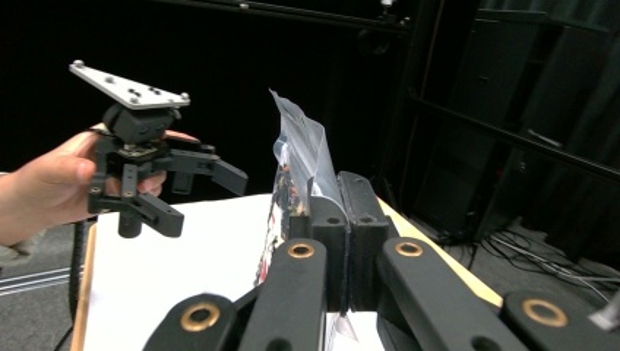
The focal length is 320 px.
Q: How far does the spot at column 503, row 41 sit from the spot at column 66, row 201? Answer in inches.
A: 66.0 in
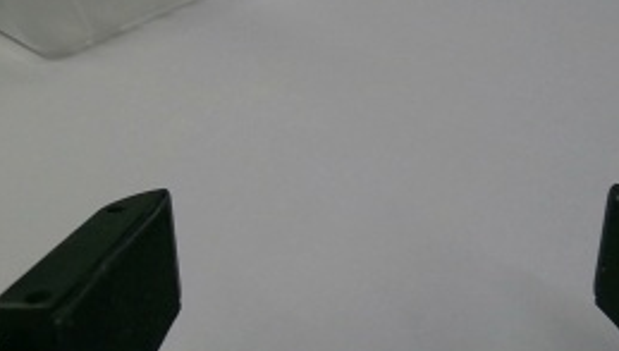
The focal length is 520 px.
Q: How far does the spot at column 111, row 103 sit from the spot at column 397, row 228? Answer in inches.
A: 7.2 in
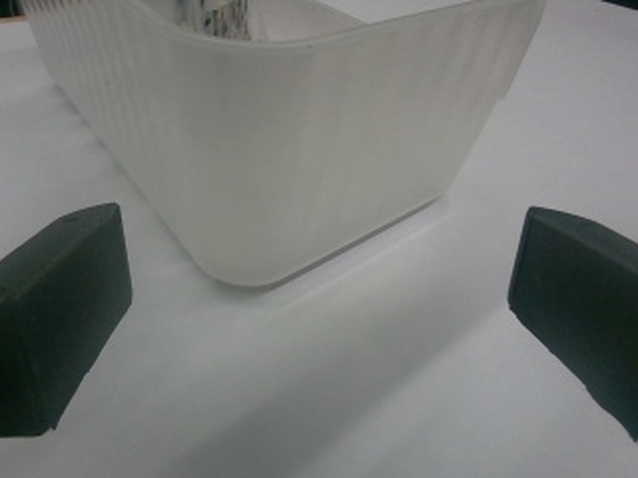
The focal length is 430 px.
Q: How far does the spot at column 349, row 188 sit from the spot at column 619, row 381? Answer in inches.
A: 3.4 in
